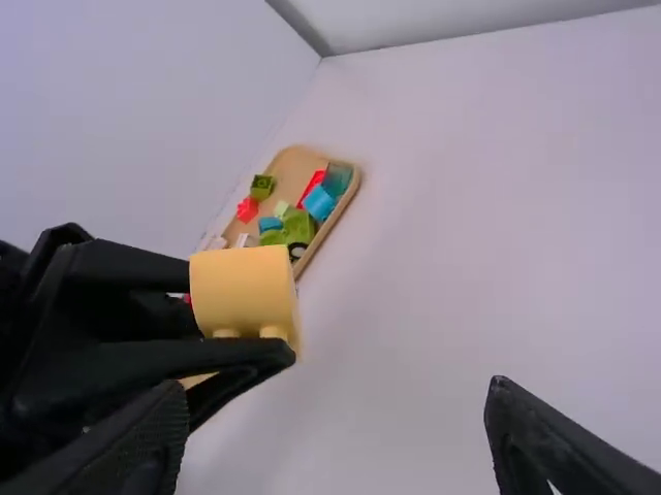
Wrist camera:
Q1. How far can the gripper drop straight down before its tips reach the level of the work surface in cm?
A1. 19.4 centimeters

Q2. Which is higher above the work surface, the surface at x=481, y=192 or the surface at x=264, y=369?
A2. The surface at x=264, y=369

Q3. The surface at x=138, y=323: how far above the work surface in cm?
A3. 21.8 centimeters

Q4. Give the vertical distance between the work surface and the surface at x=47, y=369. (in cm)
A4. 23.8 centimeters

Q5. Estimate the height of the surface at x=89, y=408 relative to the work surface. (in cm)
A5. 22.3 centimeters

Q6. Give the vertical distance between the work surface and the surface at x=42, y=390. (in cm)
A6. 23.7 centimeters

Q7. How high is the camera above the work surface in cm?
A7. 26.4 centimeters

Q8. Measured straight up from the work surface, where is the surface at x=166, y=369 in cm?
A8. 21.2 centimeters

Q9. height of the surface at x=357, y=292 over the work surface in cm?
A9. 0.0 centimeters

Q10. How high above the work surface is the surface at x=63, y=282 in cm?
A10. 24.5 centimeters

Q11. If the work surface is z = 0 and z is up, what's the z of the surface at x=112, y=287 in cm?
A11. 23.1 centimeters

